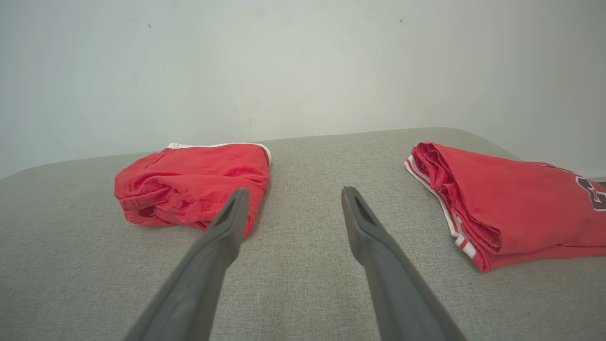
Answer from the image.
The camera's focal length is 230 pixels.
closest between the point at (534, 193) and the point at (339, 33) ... The point at (534, 193)
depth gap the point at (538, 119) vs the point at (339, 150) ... 24 centimeters
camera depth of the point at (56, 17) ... 48 centimeters
